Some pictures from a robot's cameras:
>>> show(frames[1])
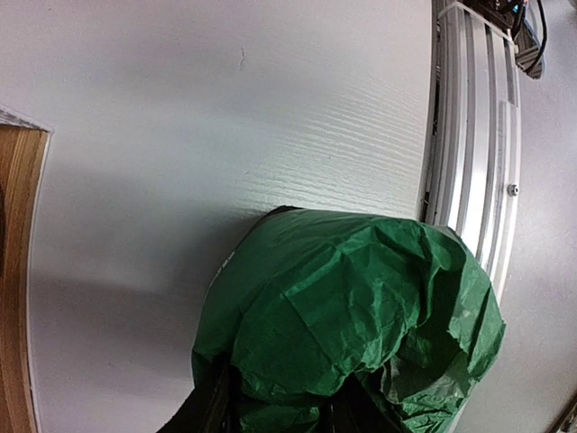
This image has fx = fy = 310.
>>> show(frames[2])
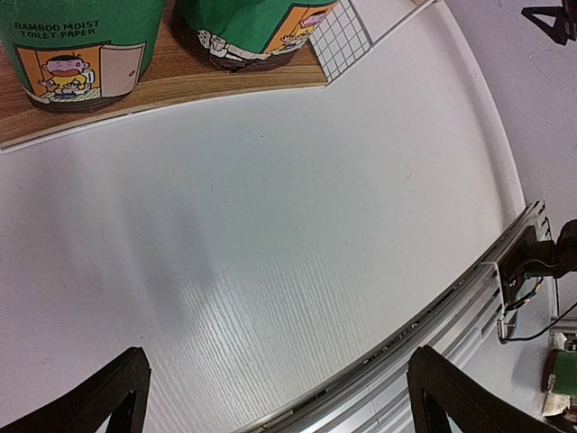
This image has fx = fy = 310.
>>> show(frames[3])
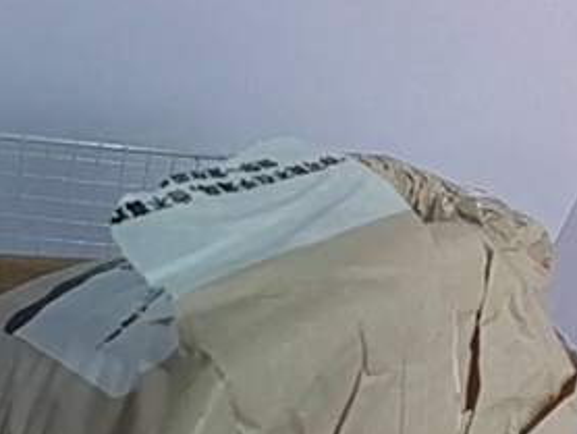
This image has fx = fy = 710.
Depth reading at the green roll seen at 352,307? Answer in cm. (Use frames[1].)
7.1
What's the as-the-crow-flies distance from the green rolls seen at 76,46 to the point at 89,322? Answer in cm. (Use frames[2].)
17.2
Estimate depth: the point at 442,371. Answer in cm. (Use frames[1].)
7.7
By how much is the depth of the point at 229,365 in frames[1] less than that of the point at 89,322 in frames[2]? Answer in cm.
9.4
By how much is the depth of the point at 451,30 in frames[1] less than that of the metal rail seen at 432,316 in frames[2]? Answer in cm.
9.2
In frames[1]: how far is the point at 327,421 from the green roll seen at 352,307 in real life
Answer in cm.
3.4
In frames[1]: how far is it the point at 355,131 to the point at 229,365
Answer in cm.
17.1
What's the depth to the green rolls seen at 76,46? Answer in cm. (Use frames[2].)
11.3
